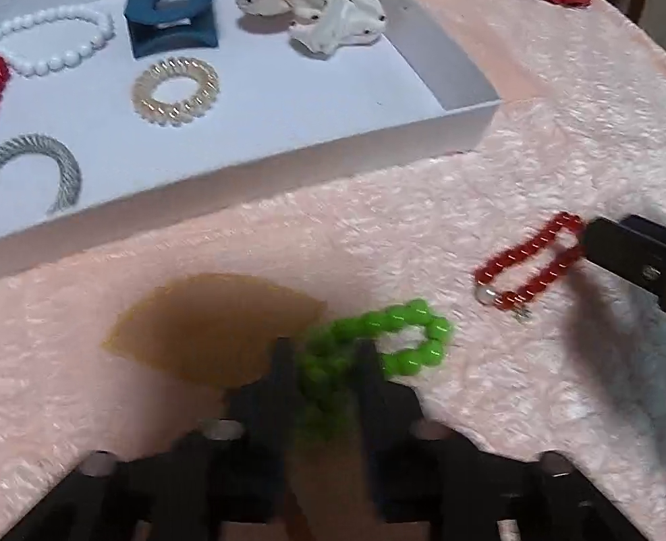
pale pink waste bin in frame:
no
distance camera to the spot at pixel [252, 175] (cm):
14.2
